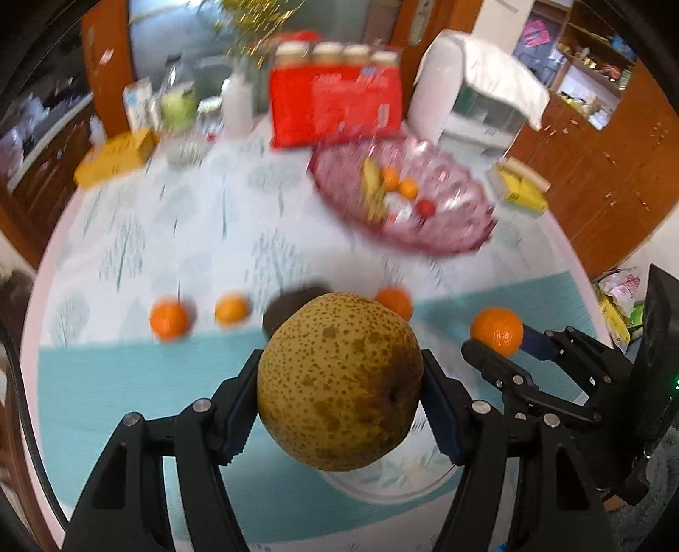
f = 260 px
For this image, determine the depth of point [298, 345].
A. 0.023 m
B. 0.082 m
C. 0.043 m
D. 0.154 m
B
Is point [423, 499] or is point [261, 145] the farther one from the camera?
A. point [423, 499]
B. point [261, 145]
B
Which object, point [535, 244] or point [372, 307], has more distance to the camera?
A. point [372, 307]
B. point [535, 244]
B
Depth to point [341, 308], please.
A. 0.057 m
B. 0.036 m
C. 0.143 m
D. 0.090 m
D
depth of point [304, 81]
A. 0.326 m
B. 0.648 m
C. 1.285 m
A
